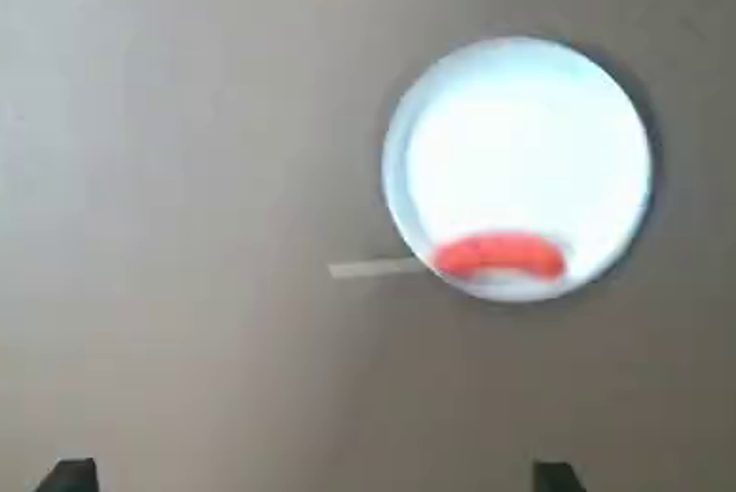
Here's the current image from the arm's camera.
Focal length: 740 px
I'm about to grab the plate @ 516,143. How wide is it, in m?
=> roughly 0.192 metres
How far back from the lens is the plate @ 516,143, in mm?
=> roughly 532 millimetres
